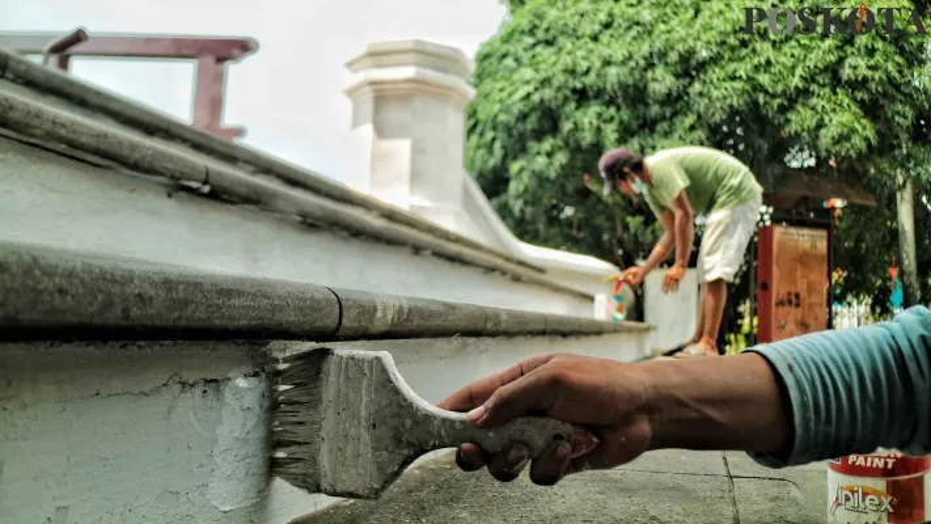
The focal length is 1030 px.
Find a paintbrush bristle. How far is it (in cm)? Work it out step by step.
Pixel: (299, 418)
Opposite edges: (295, 485), (304, 353)
Span in the image = √((304 − 295)² + (485 − 353)²) = 132 px
Physical span ≈ 9.9 cm
Depth = focal length × physical span / span in the image = 1030 × 9.9 / 132 = 77.2 cm
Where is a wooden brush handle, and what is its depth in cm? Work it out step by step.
Pixel: (499, 434)
Opposite edges: (424, 435), (571, 432)
Span in the image = √((571 − 424)² + (435 − 432)²) = 147 px
Physical span ≈ 10.1 cm
Depth = focal length × physical span / span in the image = 1030 × 10.1 / 147 = 70.8 cm
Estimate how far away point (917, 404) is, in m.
0.678
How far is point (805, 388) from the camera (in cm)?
68.0
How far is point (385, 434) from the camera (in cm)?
74.5
